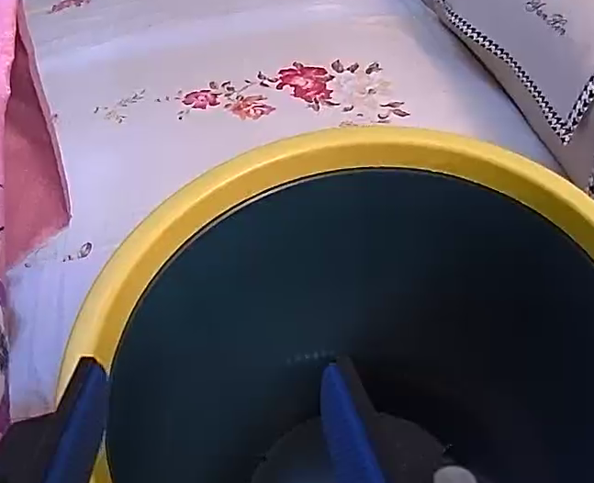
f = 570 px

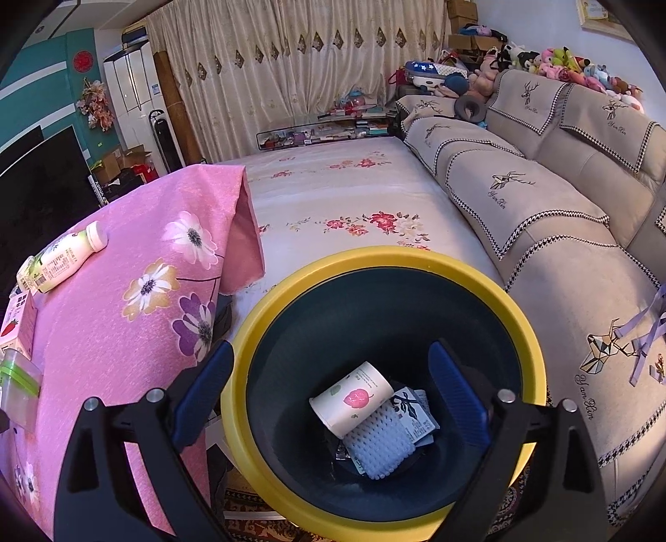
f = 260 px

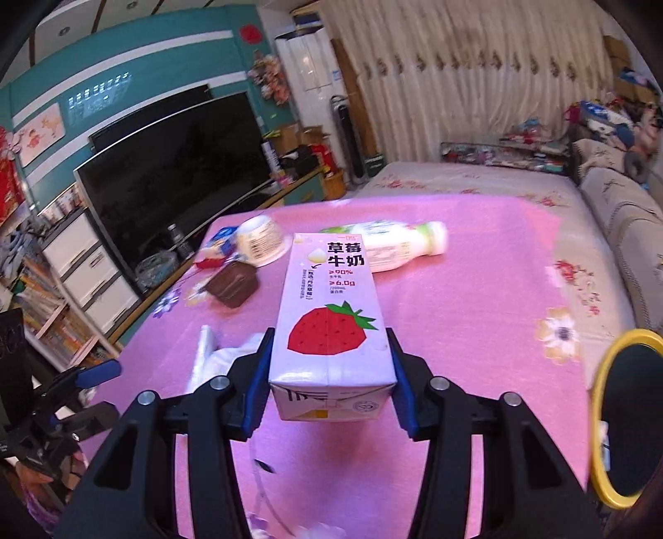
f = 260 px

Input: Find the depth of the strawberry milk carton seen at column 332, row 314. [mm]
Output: I'd estimate 115 mm.
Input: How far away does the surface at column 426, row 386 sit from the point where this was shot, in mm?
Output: Its depth is about 74 mm.
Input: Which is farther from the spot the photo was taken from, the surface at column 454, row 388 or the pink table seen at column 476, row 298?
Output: I'd go with the pink table seen at column 476, row 298.
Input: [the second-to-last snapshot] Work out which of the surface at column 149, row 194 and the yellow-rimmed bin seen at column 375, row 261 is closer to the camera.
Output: The yellow-rimmed bin seen at column 375, row 261 is nearer.
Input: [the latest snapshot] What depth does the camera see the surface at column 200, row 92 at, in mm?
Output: 1423 mm.
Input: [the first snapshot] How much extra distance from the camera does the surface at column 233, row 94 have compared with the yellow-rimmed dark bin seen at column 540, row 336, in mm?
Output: 834 mm more distance.
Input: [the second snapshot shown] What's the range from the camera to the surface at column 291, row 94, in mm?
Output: It's roughly 2116 mm from the lens.
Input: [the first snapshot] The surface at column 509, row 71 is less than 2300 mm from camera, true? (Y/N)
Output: Y
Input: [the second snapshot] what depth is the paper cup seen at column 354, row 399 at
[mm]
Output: Around 250 mm.
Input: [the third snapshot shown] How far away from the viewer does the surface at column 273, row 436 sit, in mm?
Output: 176 mm from the camera.
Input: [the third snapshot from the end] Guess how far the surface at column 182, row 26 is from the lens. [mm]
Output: I'd say 1296 mm.
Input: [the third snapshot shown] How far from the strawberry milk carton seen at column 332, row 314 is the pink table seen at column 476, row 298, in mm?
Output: Somewhere around 185 mm.
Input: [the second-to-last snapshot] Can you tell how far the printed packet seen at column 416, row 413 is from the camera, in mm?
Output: Looks like 262 mm.
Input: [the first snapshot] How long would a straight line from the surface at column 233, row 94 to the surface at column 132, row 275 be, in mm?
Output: Approximately 926 mm.
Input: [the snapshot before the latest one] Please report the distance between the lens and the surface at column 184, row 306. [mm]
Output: I'd say 177 mm.
